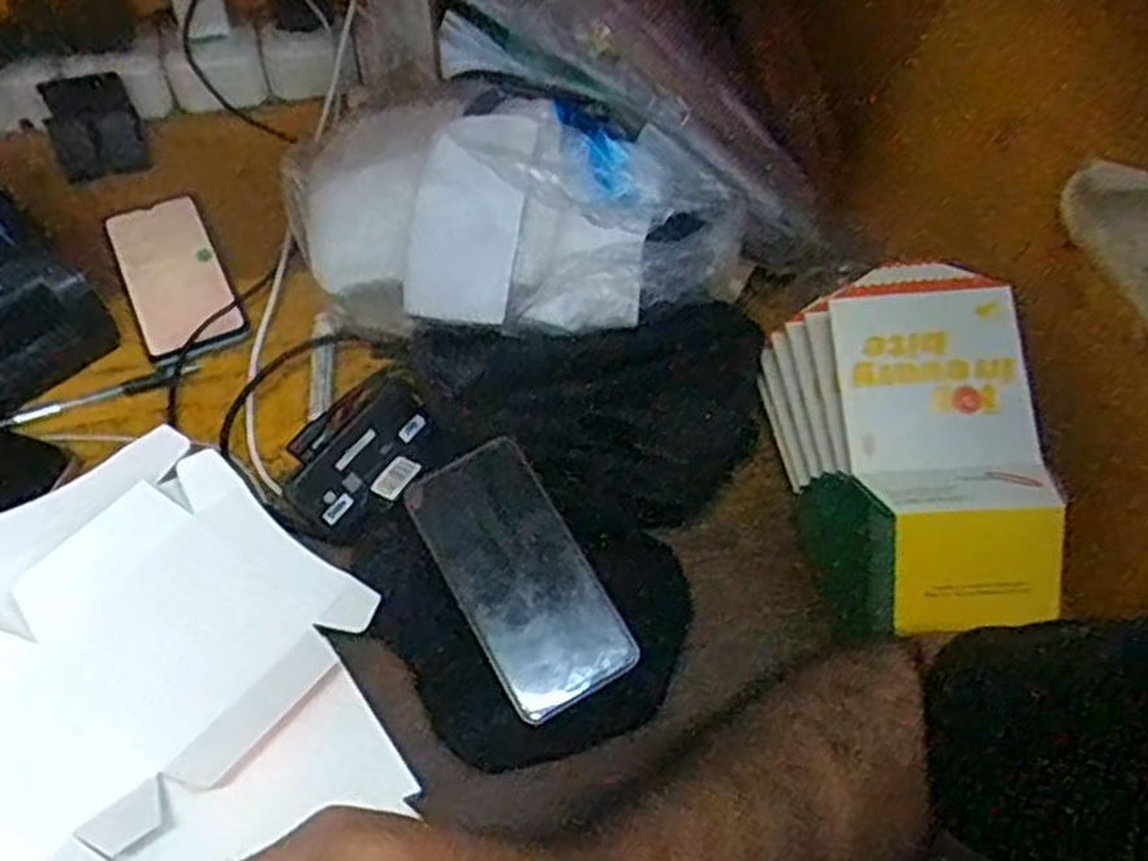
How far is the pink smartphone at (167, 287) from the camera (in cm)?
70.4
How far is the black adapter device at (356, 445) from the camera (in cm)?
57.8
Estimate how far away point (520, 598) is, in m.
0.541
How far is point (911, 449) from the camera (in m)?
0.489
